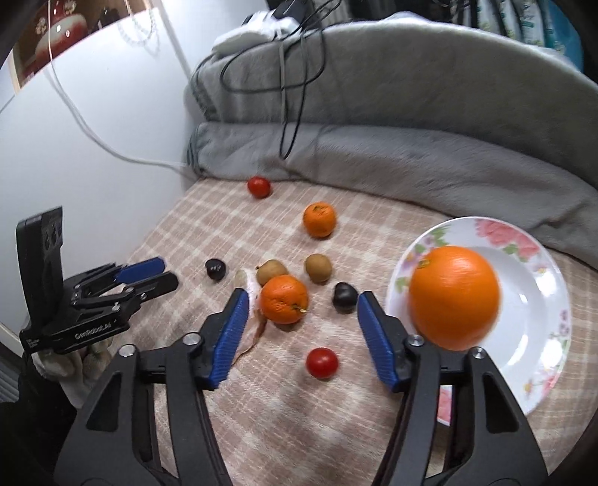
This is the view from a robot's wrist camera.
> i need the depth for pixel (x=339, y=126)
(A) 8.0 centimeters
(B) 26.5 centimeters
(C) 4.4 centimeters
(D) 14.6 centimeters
(B)
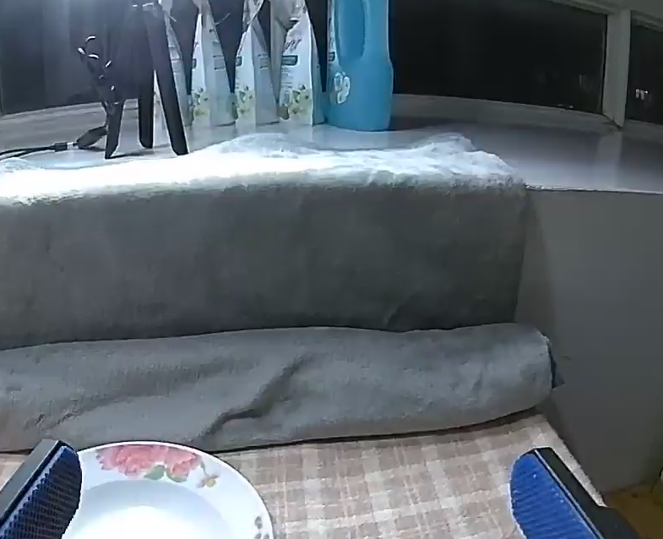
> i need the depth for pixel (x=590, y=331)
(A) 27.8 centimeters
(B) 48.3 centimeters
(B)
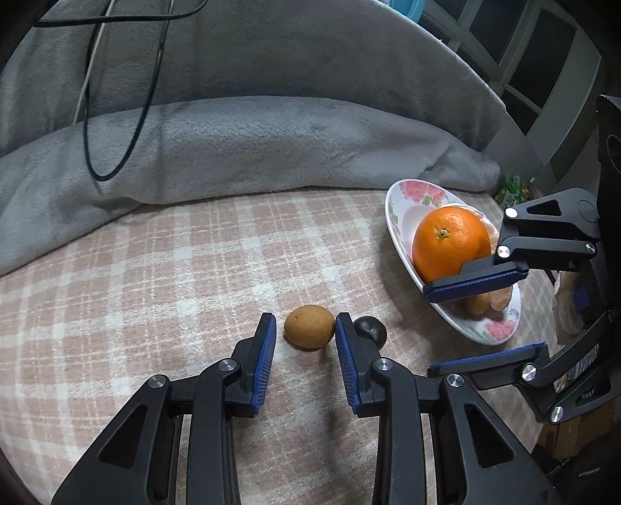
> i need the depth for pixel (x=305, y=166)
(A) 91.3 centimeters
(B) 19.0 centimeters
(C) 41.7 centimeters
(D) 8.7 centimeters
(B)
